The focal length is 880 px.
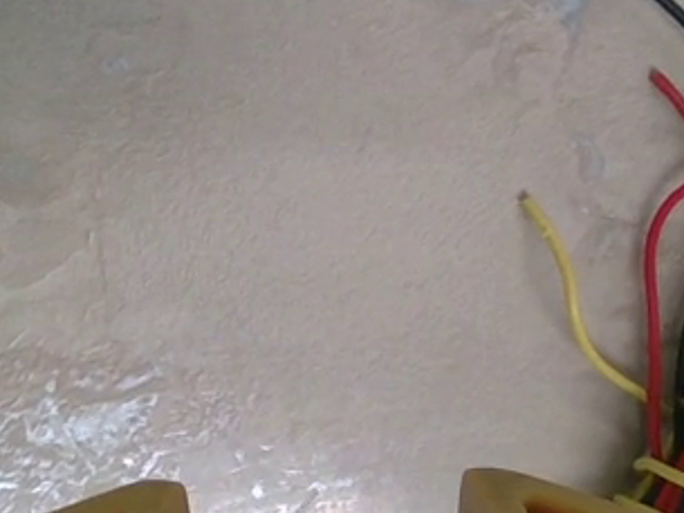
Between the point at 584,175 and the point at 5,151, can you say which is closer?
the point at 5,151

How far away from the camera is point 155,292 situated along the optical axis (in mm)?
179

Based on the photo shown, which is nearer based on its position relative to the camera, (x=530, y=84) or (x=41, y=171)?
(x=41, y=171)

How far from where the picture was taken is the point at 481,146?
21.3 centimetres

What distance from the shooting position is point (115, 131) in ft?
0.558

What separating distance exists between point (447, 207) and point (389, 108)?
0.029m

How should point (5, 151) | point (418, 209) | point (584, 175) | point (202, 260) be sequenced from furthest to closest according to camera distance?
point (584, 175)
point (418, 209)
point (202, 260)
point (5, 151)

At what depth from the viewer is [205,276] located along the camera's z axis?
18.4 cm

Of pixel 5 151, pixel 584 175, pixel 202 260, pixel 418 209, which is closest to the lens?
pixel 5 151

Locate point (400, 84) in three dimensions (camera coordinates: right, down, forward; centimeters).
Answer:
(1.3, -4.0, 19.9)

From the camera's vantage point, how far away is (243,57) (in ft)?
0.590

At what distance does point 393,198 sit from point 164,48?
0.208ft

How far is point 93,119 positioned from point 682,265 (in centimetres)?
17.1

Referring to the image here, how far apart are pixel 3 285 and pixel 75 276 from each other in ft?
0.044

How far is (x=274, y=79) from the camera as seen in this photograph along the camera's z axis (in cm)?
18.4

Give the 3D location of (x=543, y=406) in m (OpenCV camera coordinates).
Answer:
(0.053, 0.039, 0.236)

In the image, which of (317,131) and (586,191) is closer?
(317,131)

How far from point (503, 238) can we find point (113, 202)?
0.323ft

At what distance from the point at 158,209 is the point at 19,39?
0.140 ft

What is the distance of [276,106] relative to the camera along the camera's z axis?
185 mm

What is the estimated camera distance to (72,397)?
175 millimetres

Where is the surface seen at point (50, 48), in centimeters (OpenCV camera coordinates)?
(-5.5, -4.0, 16.1)

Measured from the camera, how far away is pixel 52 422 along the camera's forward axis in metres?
0.174
